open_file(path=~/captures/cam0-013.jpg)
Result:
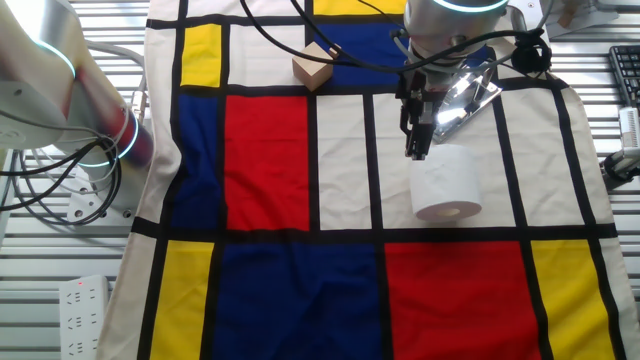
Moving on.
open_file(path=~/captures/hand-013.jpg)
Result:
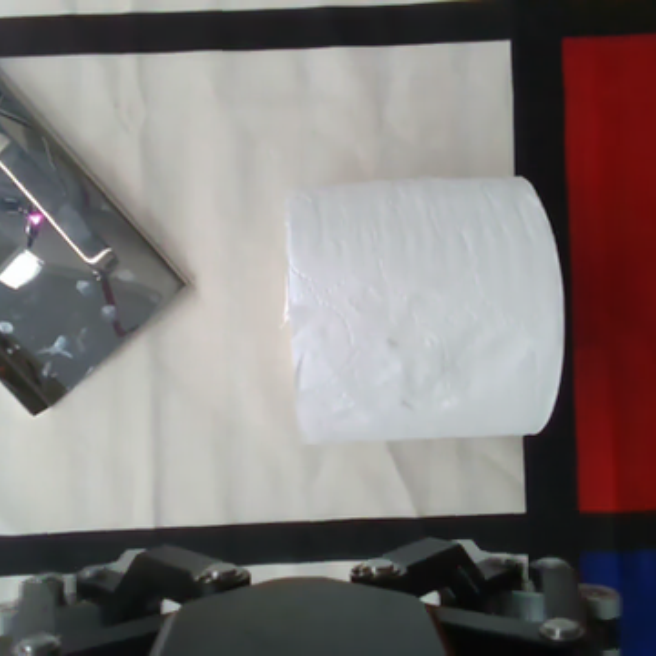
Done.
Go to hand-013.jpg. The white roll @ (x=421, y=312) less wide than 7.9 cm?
no
